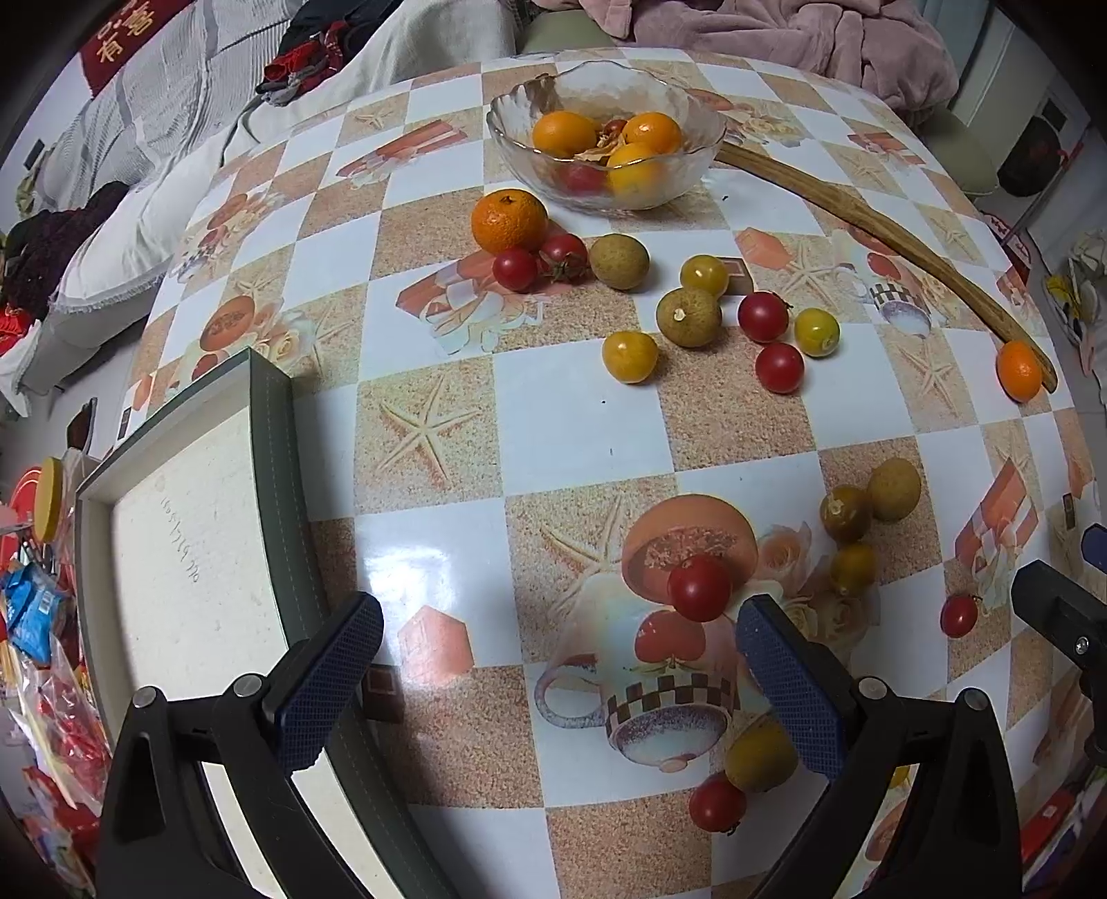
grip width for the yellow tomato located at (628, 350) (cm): 2
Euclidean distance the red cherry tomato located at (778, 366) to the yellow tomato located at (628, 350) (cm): 6
